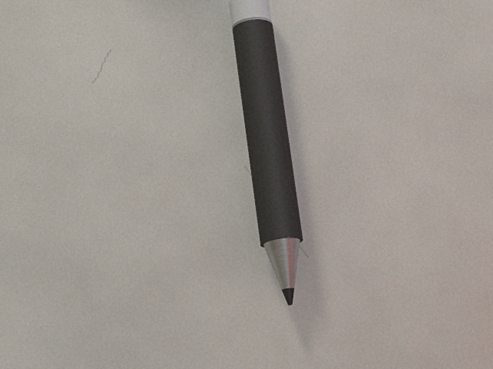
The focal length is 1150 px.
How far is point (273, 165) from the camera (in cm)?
40.8
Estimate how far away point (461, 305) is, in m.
0.415
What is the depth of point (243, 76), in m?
0.421
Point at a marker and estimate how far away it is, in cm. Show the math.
Position in the image: (267, 138)
Edge pixels: (249, 154), (289, 148)
Span in pixels = √((289 - 249)² + (154 - 148)²) = 40 px
Actual span ≈ 1.5 cm
Depth = focal length · actual span / span in pixels = 1150 · 1.5 / 40 = 43.1 cm
